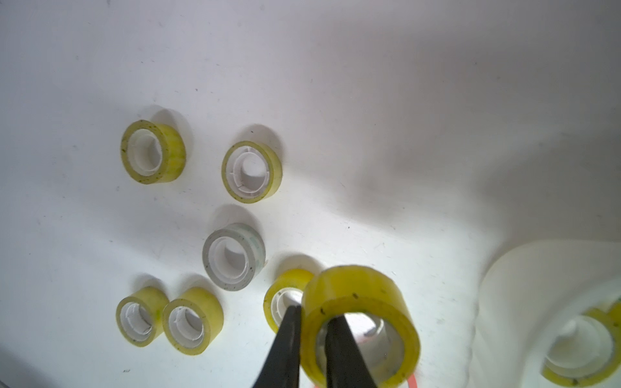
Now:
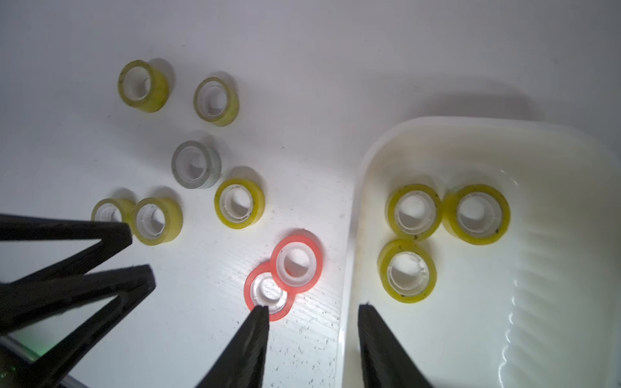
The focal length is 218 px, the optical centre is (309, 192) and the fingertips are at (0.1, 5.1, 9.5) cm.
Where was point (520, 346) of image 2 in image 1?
out of view
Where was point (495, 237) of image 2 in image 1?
out of view
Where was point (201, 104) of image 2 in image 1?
[232, 176]
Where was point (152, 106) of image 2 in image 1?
[168, 178]
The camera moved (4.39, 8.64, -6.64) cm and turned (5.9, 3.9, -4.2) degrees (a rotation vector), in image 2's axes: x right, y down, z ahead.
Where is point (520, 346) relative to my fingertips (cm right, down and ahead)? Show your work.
In image 1: out of view, so can't triangulate
Estimated depth ≈ 18.9 cm
Right of the camera ≈ 18.4 cm
Down from the camera ≈ 12.5 cm
From the fingertips = (right, down, depth) - fingertips = (18.4, 12.5, 18.9) - (0.1, 5.1, 9.5) = (18.3, 7.4, 9.4) cm
Between the fingers? no
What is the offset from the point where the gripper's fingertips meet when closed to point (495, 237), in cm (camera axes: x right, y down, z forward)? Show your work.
In image 1: out of view, so can't triangulate
Estimated depth ≈ 18.2 cm
Right of the camera ≈ 15.6 cm
Down from the camera ≈ 3.5 cm
From the fingertips = (right, down, depth) - fingertips = (15.6, 3.5, 18.2) - (0.1, 5.1, 9.5) = (15.5, -1.6, 8.7) cm
Between the fingers? no
